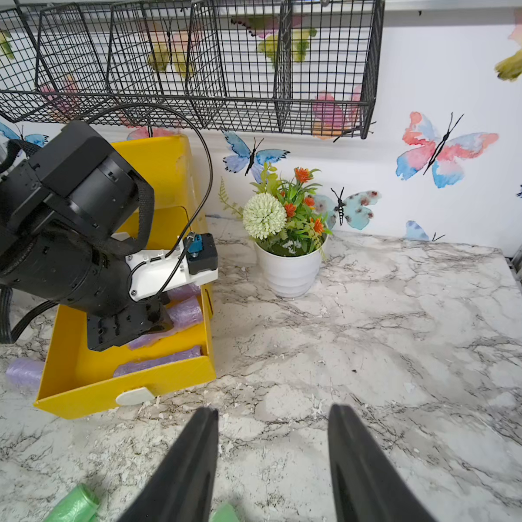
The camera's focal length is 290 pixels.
The gap from the gripper tips to the lilac roll at (119, 372) is around 31 cm.
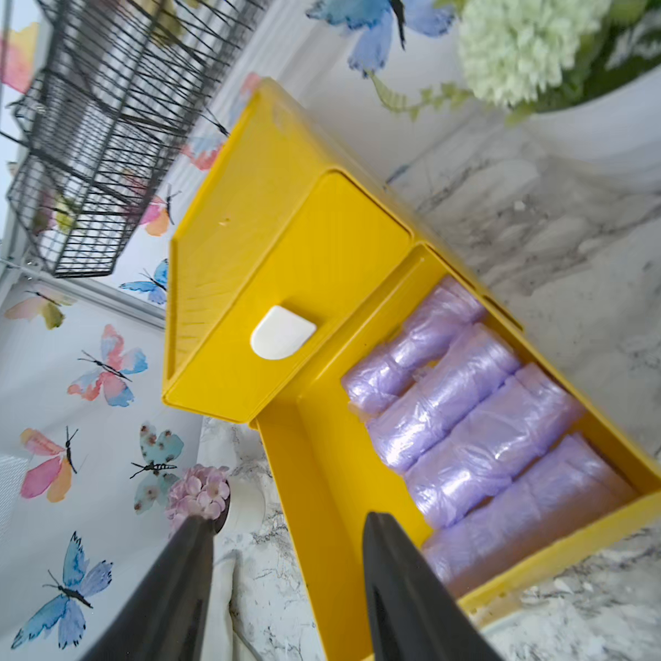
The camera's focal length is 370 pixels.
The gap from the gripper tips to the lilac roll at (523, 418) is around 16 cm.
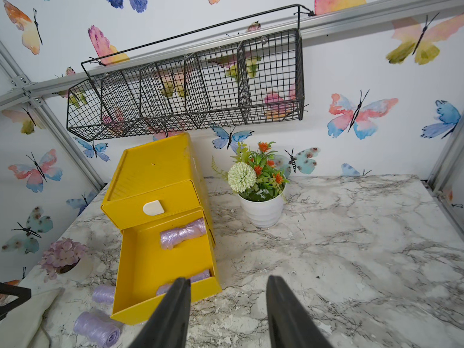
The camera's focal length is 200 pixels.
The gap from the gripper tips to the lilac roll at (173, 236) is around 37 cm.
